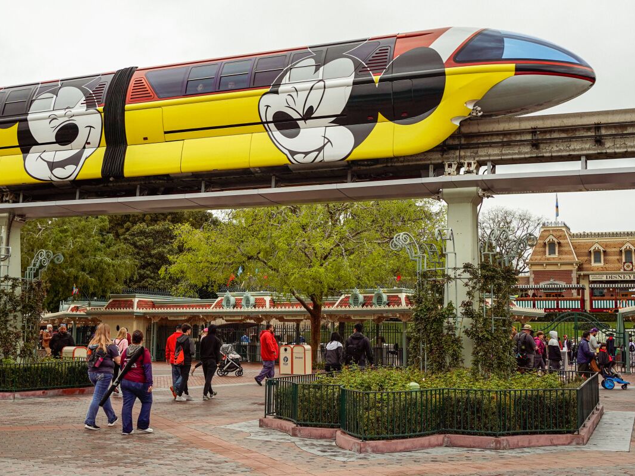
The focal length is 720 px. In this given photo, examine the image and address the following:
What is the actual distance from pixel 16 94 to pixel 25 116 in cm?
80

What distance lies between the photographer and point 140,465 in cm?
903

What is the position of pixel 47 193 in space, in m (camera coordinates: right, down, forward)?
(-7.16, -1.18, 19.19)

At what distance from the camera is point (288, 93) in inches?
602

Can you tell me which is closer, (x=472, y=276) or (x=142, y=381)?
(x=142, y=381)

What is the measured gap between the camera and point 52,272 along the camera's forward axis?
37225 millimetres

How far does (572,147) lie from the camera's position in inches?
560

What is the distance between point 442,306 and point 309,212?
13423 mm

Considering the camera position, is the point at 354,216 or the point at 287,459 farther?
the point at 354,216

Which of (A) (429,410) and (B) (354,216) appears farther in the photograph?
(B) (354,216)

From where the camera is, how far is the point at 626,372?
1053 inches

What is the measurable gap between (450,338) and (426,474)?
525 centimetres

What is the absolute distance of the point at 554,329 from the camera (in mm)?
29799

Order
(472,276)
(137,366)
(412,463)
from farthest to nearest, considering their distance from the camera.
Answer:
1. (472,276)
2. (137,366)
3. (412,463)

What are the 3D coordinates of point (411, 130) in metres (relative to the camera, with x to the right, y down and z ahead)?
(1.89, -2.16, 14.48)

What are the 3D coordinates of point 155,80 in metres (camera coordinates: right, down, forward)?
(-3.76, -3.67, 16.77)

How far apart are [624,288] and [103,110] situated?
5164 centimetres

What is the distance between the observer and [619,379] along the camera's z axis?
20.7 meters

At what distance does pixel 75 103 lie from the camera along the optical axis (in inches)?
692

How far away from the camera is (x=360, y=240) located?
2788cm

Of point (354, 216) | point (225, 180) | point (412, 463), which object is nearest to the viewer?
point (412, 463)

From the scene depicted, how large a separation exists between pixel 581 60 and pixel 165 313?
26.7 meters

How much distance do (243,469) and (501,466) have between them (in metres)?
3.22
